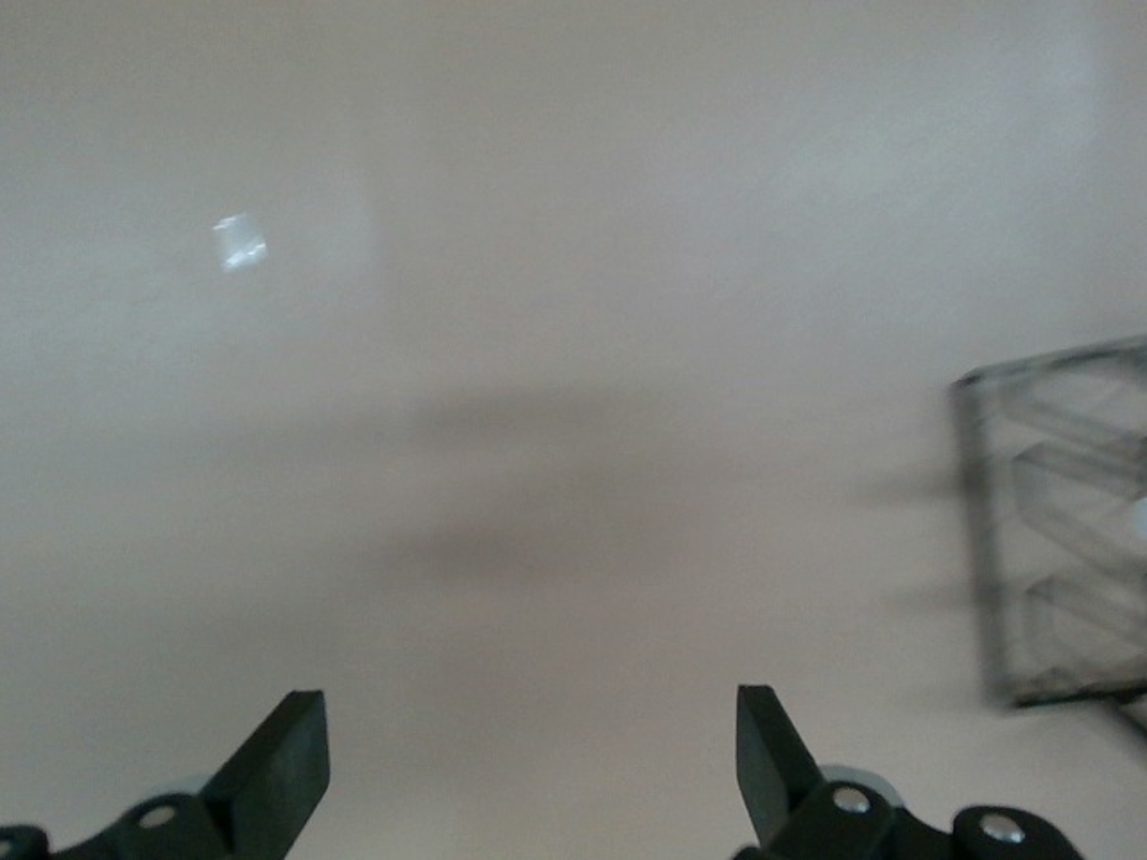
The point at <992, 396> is 0 cm above the tabletop.
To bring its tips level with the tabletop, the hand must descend 29 cm.
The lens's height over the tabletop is 44 cm.
